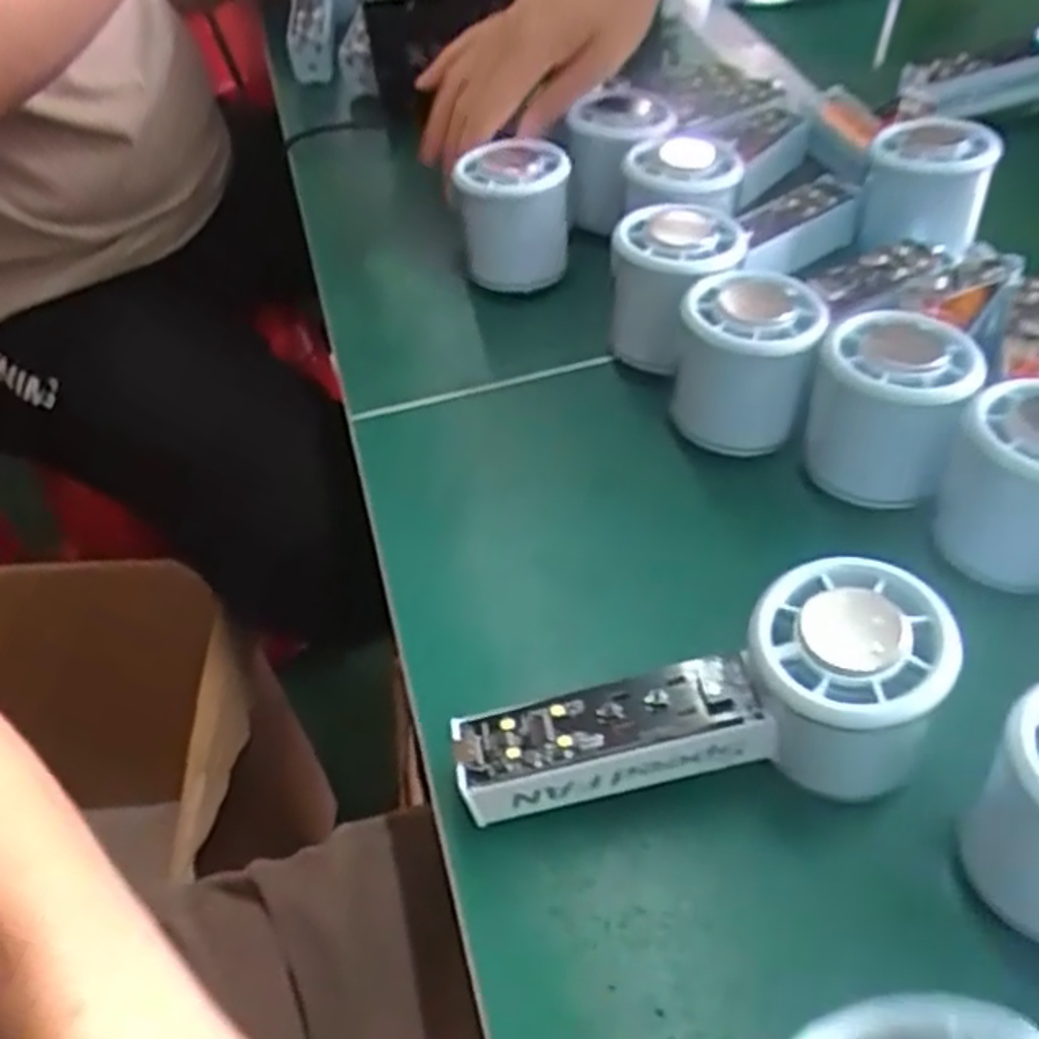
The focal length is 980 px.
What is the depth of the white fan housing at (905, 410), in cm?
39.2
